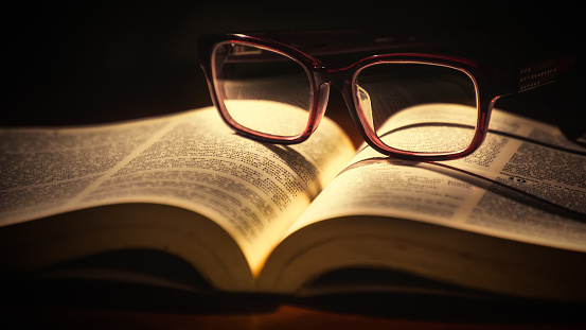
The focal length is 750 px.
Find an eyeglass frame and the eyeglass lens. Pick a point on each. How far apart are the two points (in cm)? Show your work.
Eyeglass frame: pixel (347, 84), depth ≈ 31.7 cm
Eyeglass lens: pixel (418, 106), depth ≈ 33.7 cm
Difference across the image ≈ 3.4 cm
Depth difference = 33.7 − 31.7 = 2.0 cm
Straight-line distance = √(difference across the image² + depth difference²) = √(3.4² + 2.0²) = 3.9 cm
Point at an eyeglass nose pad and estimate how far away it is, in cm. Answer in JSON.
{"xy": [322, 102], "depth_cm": 33.1}
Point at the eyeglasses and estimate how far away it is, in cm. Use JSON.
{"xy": [367, 87], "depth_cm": 31.9}
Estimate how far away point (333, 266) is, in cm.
24.4
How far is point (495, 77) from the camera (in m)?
0.290
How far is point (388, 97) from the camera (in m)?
0.329
